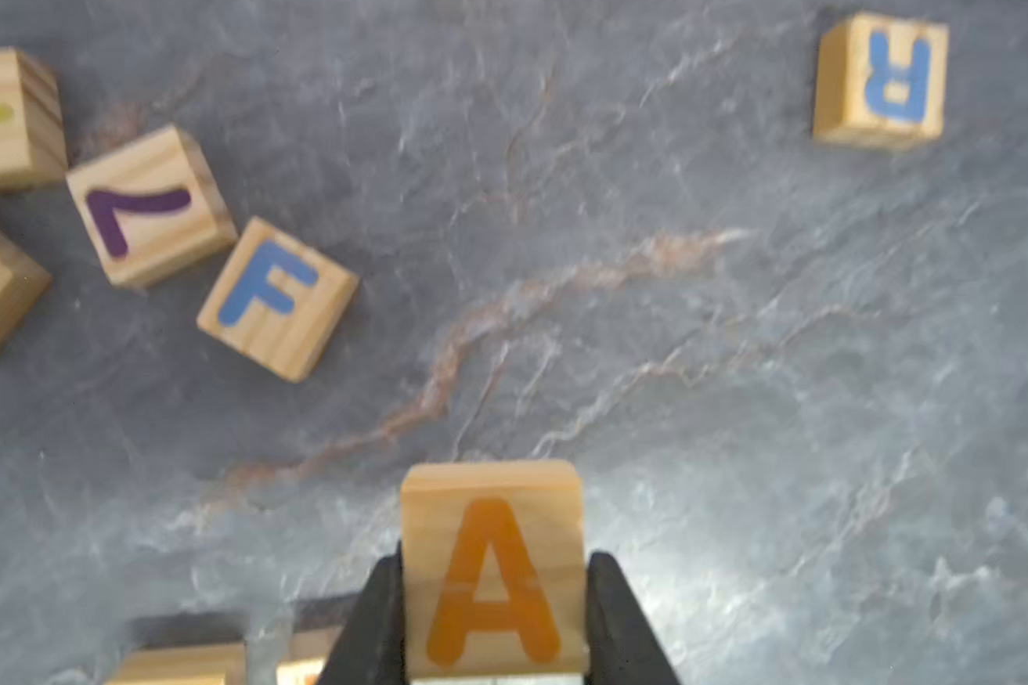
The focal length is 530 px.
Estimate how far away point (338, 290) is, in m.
0.138
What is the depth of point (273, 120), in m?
0.153
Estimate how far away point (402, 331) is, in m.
0.153
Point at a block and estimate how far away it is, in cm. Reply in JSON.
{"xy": [493, 519], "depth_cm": 8.5}
